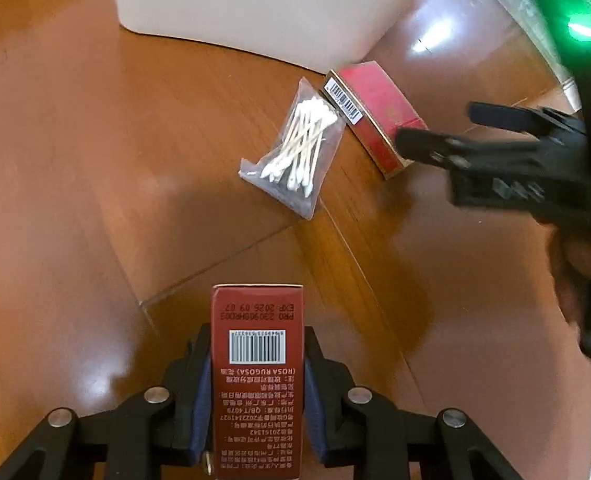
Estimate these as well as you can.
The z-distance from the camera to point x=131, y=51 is 203 mm.
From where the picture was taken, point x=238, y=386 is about 95 mm away.
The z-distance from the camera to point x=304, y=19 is 196 mm.
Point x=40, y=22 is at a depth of 178 mm.
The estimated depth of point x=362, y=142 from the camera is 249 mm.
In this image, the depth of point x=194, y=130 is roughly 205 mm.
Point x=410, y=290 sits 237 mm from the camera.
